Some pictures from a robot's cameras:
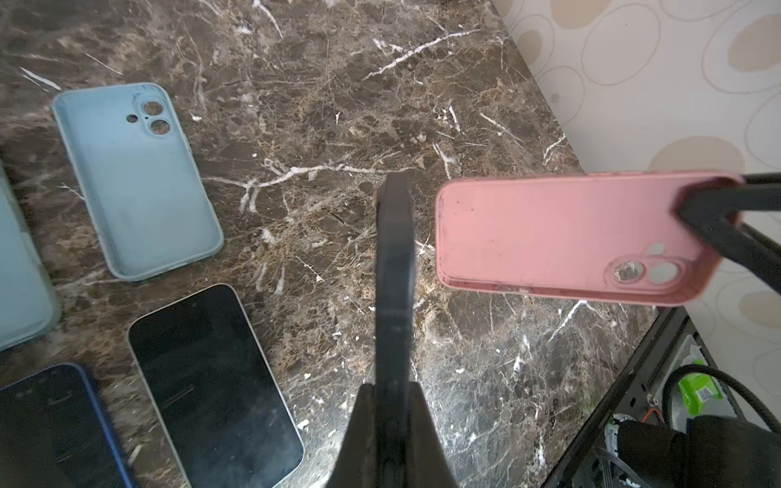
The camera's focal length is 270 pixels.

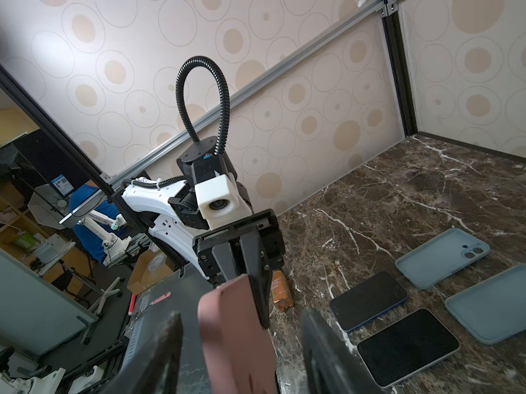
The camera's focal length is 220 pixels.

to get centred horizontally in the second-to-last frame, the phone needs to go right.
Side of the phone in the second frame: right.
